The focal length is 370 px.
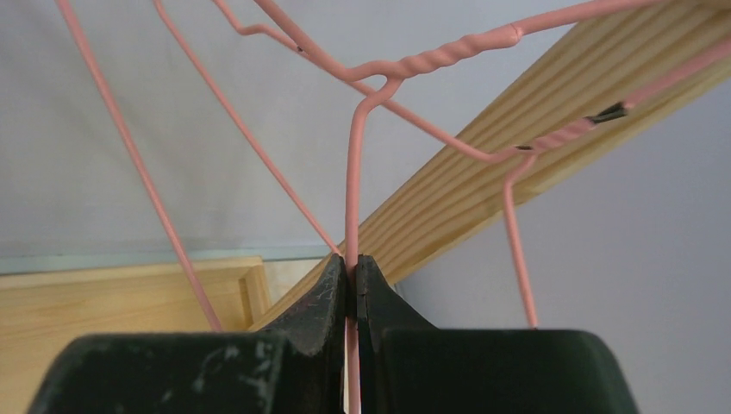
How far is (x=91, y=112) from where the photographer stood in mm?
334

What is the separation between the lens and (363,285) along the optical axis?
0.106 meters

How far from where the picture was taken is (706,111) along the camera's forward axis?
0.373 metres

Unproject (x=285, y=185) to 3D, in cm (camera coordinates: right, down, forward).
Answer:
(-10.6, -3.2, 49.2)

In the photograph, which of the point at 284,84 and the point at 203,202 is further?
the point at 203,202

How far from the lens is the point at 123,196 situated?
437 mm

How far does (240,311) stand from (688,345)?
1.755 feet

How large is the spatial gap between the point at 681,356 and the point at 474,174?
38.3cm

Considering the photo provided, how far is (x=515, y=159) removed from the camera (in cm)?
16.6

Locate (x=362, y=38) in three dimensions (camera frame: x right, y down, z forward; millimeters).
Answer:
(-3, -161, 349)

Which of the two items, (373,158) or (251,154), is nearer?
(251,154)

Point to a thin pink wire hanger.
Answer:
[352,190]

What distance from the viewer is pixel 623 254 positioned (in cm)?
43.0

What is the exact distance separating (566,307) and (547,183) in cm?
39.7

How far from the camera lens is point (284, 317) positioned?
3.30 inches

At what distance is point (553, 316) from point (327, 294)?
49.3 cm

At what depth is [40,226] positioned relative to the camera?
0.438m
